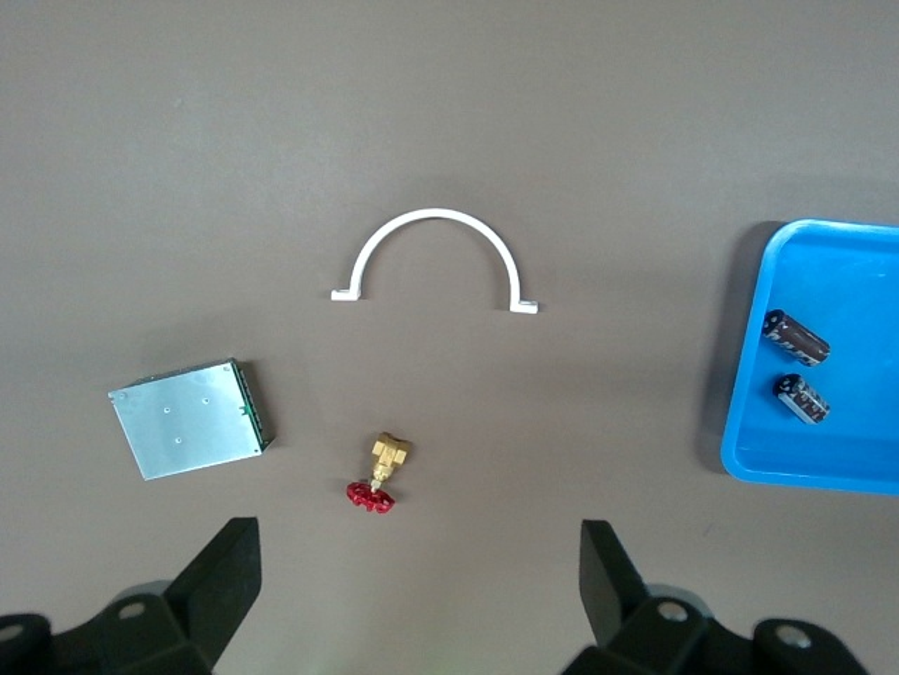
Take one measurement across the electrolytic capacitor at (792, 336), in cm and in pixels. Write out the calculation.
Physical size ~ 6.7 cm
Edges: (765, 317), (824, 359)
Apparent size = sqrt((824 - 765)**2 + (359 - 317)**2) = 72 px
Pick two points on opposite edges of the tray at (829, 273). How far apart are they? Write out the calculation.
Physical size ~ 26.3 cm
Edges: (808, 486), (830, 221)
Apparent size = sqrt((830 - 808)**2 + (486 - 221)**2) = 266 px
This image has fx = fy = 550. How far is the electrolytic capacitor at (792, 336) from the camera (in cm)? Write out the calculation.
Distance from the camera = focal length * physical size / apparent size = 550 * 6.7 / 72 = 51.2 cm
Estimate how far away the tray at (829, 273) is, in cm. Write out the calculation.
Distance from the camera = focal length * physical size / apparent size = 550 * 26.3 / 266 = 54.4 cm
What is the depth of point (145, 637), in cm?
9.6
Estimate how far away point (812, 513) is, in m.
0.59
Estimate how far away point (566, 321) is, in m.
0.55
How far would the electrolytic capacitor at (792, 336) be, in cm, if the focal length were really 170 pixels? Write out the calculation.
Distance from the camera = focal length * physical size / apparent size = 170 * 6.7 / 72 = 15.8 cm
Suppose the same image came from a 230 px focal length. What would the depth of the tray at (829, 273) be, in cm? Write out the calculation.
Distance from the camera = focal length * physical size / apparent size = 230 * 26.3 / 266 = 22.7 cm
